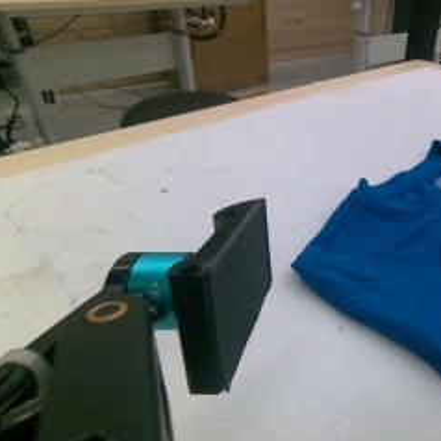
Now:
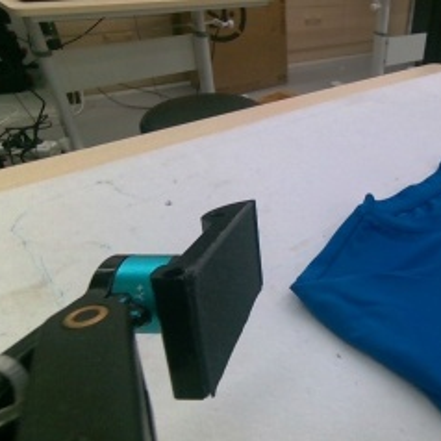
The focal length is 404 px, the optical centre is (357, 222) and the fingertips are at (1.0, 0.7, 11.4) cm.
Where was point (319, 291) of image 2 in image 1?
[319, 269]
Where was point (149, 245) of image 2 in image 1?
[149, 232]
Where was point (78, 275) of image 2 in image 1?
[78, 258]
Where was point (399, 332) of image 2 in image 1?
[398, 304]
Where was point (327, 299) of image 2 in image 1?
[326, 275]
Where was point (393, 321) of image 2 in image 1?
[392, 294]
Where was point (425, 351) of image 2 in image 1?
[423, 320]
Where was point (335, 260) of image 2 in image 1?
[333, 240]
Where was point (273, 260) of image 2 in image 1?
[271, 242]
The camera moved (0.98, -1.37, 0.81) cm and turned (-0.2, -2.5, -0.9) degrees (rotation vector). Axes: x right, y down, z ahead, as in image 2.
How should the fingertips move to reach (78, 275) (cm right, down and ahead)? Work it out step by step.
In image 1: (78, 258)
Lens distortion: small
With the camera's turn undone = (78, 258) rotated by (0.2, 2.5, 0.9) degrees = (103, 251)
Parallax in x = 103 − 78 = 25 px
Pixels from centre = 103 − 357 = -254 px
Depth = (focal length × move right − pixels from centre × move ahead) ÷ parallax = (404 × 0.98 − (-254) × 0.81) ÷ 25 = (395.92 − (-205.74)) ÷ 25 = 601.66 ÷ 25 = 24.1 cm
Right of the camera ≈ -16.9 cm
Down from the camera ≈ 3.2 cm
From the fingertips = (right, down, depth) − fingertips = (-16.9, 3.2, 24.1) − (1.0, 0.7, 11.4) = (-17.9, 2.5, 12.7) cm
Between the fingers? no
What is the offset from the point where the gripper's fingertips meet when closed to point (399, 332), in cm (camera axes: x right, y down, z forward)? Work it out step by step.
In image 1: (398, 304)
Lens distortion: small
With the camera's turn undone = (398, 304) rotated by (0.2, 2.5, 0.9) degrees = (415, 304)
Parallax in y = 304 − 332 = -28 px
Pixels from centre = 304 − 222 = 82 px
Depth = (focal length × move down − pixels from centre × move ahead) ÷ parallax = (404 × (-1.37) − 82 × 0.81) ÷ (-28) = (-553.48 − 66.42) ÷ (-28) = -619.9 ÷ (-28) = 22.1 cm
Right of the camera = (x − centre x) × depth ÷ focal length = (399 − 357) × 22.1 ÷ 404 = 2.3 cm
Down from the camera = (y − centre y) × depth ÷ focal length = (332 − 222) × 22.1 ÷ 404 = 6.0 cm
From the fingertips = (right, down, depth) − fingertips = (2.3, 6.0, 22.1) − (1.0, 0.7, 11.4) = (1.3, 5.3, 10.7) cm
Between the fingers? no
